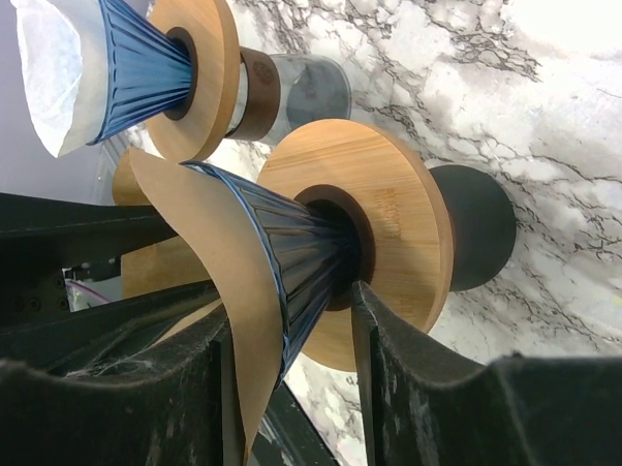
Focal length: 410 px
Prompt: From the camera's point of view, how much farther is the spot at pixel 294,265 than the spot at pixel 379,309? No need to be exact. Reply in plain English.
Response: Estimated 3 cm.

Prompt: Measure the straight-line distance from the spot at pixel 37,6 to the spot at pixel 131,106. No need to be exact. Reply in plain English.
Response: approx 6 cm

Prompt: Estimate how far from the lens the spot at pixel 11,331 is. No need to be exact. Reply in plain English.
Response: It's roughly 12 cm from the lens.

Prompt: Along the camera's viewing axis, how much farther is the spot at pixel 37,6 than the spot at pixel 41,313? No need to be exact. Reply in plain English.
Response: It's 4 cm farther away.

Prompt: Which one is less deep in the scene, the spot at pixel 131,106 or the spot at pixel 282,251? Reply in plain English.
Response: That's the spot at pixel 282,251.

